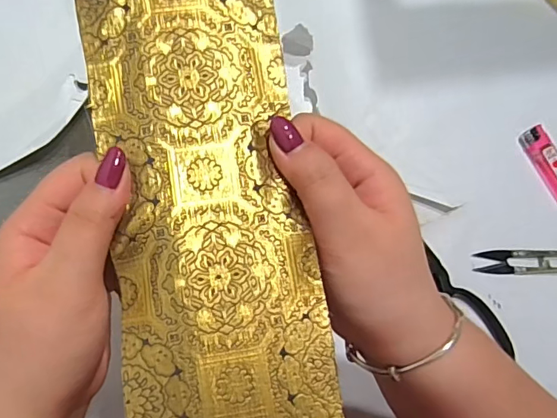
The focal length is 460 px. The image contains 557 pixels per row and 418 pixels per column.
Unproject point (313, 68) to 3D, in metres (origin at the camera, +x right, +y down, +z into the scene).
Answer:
(0.030, -0.129, 0.451)

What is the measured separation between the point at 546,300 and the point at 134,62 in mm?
416

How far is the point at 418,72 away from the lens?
0.478 metres

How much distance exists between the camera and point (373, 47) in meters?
0.475

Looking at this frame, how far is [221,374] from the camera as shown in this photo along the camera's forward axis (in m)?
0.192

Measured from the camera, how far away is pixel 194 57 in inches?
8.79

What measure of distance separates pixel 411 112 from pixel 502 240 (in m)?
0.146

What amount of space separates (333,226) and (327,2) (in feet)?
1.083

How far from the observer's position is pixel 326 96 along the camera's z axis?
0.449 m

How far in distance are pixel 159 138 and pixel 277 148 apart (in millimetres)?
54

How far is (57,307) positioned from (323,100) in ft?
1.073

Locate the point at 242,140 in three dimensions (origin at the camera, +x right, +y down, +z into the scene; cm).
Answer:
(-1.7, -3.2, 21.9)

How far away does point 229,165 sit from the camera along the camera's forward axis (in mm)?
215

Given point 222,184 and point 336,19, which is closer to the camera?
point 222,184

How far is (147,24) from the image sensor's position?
0.729ft

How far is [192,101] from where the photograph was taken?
0.218 m

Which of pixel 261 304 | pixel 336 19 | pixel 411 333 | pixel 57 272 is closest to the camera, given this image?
pixel 57 272

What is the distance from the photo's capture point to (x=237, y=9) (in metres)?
0.234

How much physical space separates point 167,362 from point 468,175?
0.364m

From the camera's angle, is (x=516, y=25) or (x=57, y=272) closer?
(x=57, y=272)

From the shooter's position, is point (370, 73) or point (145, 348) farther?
point (370, 73)

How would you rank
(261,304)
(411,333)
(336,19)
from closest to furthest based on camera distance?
(261,304) < (411,333) < (336,19)

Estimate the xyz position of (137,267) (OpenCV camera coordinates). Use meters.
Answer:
(-0.063, 0.026, 0.200)
